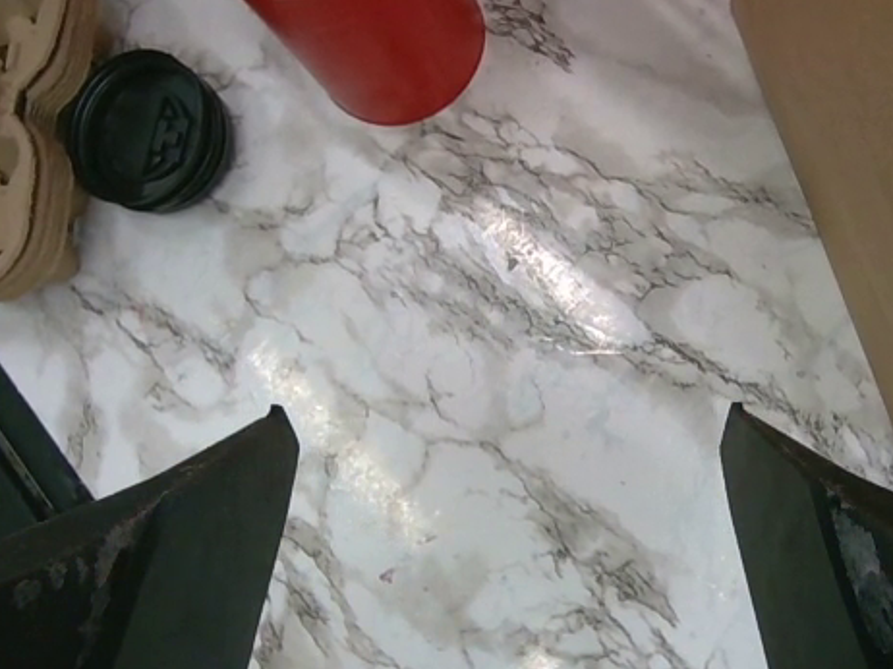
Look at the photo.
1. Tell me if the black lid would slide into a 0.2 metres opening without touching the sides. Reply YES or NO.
YES
